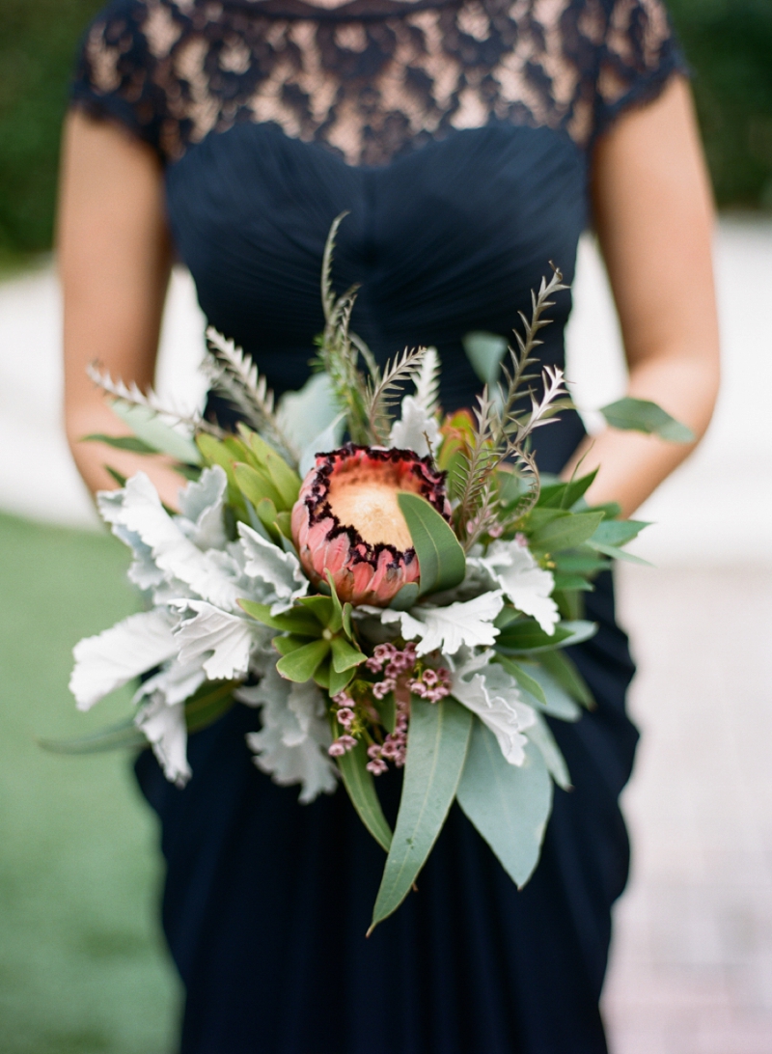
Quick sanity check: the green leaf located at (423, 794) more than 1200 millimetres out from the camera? Nope
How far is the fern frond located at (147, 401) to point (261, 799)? 350 millimetres
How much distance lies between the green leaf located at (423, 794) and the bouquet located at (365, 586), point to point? 121 millimetres
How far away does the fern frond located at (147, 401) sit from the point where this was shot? 957 millimetres
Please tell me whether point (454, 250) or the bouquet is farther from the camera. Point (454, 250)
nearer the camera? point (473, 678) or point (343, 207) Point (473, 678)
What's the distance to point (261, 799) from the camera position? 1152 millimetres
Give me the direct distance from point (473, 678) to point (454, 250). 419 millimetres
